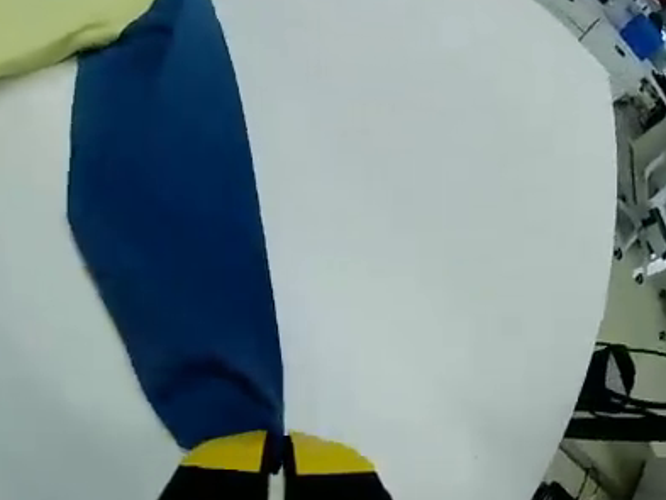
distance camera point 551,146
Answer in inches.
around 13 inches
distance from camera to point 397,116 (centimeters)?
around 26 centimeters
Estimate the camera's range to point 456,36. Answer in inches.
around 14 inches
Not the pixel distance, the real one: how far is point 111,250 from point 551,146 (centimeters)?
around 42 centimeters
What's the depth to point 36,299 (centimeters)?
around 14 centimeters
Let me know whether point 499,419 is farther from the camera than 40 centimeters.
no
